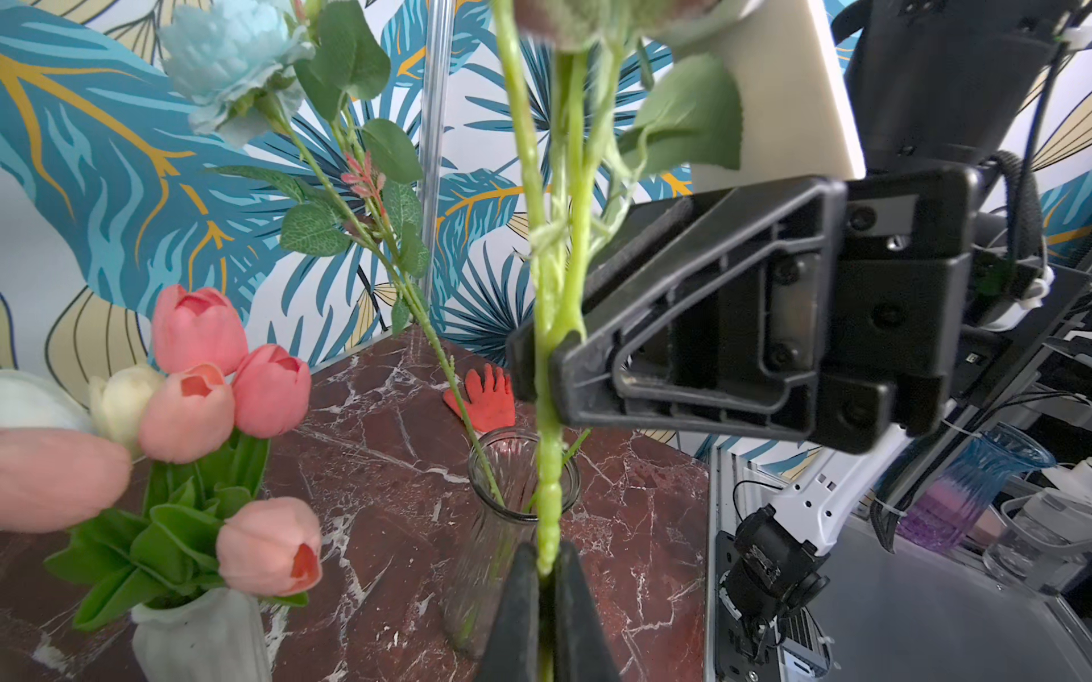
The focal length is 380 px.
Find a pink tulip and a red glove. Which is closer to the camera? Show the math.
Pink tulip: pixel (271, 538), depth: about 15.2 cm
Red glove: pixel (491, 406), depth: about 71.5 cm
Comparison: 15.2 < 71.5
Closer: pink tulip
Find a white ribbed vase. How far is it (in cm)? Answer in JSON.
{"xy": [202, 640], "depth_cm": 23.7}
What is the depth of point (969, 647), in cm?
53.1
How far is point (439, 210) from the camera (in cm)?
86.0
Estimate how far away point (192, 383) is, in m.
0.168
